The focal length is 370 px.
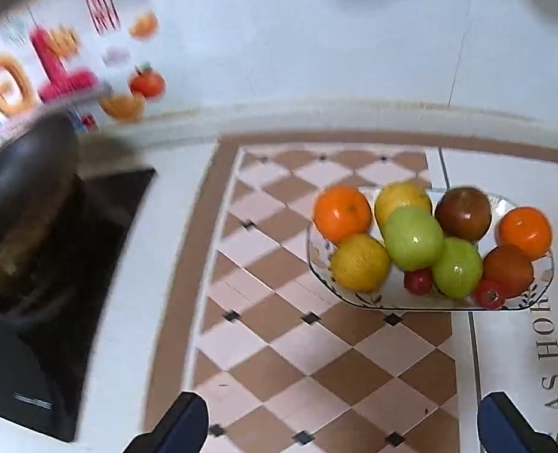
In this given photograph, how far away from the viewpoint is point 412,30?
40.1cm

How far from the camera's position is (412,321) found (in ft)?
1.11

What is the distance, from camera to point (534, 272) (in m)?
0.33

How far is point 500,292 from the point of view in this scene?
29.3cm

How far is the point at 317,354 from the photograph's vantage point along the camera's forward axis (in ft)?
1.10

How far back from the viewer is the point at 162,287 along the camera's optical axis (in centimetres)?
41.4

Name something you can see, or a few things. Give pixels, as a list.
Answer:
- clear oval plate (541, 285)
- black wok (3, 220)

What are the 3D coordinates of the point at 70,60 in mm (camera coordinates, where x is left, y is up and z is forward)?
(335, 273, 471)

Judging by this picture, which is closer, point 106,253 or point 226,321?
point 226,321

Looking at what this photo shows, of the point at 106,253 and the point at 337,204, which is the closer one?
the point at 337,204

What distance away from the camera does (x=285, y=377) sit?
1.071 feet

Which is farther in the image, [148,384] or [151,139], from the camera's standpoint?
[151,139]

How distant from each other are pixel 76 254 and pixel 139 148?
0.23m

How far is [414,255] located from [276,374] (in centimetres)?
17.2

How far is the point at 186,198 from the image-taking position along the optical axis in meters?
0.50

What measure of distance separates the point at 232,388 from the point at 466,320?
246mm

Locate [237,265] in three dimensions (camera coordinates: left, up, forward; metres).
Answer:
(0.047, -0.044, 0.416)

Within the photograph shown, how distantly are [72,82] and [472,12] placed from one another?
23.09 inches
